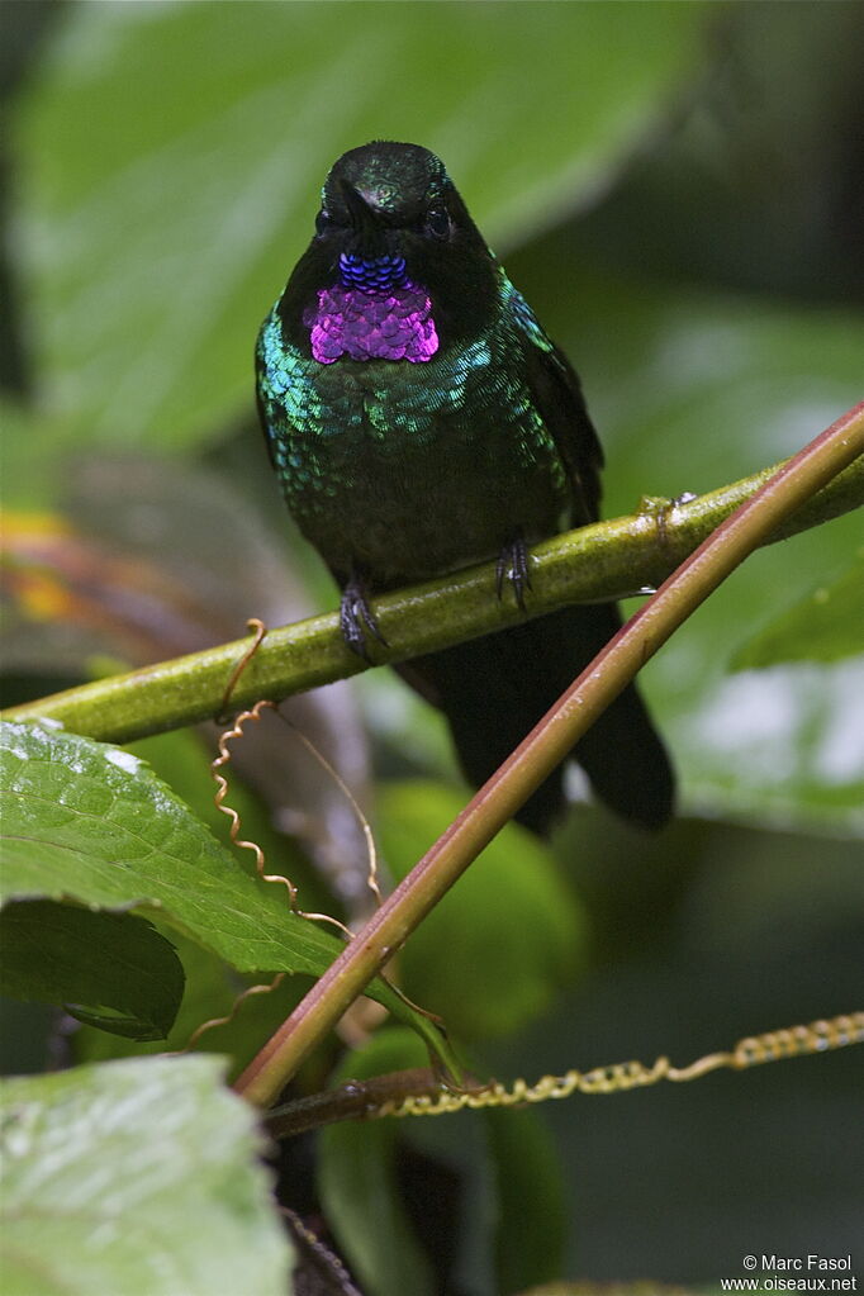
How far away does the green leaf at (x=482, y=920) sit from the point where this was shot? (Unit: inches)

11.8 inches or so.

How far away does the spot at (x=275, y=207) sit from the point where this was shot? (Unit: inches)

15.3 inches or so.

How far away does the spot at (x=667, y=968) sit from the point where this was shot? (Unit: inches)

14.4 inches or so.

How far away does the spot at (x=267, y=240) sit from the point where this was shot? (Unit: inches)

15.1 inches or so.

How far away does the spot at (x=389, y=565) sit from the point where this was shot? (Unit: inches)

11.5 inches or so.

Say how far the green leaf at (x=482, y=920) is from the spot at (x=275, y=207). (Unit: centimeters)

Straight line: 14.8 centimeters.

